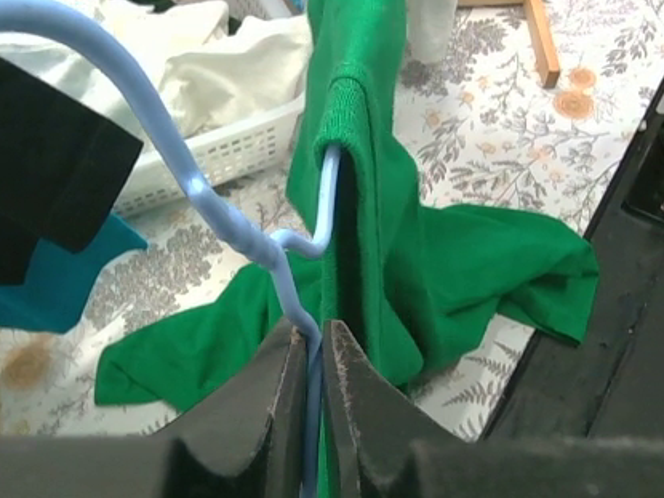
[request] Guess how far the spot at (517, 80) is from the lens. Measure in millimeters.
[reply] Roughly 655 mm.
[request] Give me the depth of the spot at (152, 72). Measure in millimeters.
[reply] Roughly 510 mm.
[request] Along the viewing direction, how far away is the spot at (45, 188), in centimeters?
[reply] Somewhere near 28.1 cm.
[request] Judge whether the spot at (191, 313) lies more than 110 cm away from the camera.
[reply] No.
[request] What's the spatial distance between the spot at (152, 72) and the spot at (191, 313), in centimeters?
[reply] I'd say 19.9 cm.
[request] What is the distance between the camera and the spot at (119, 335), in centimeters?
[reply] 51.8 cm from the camera.
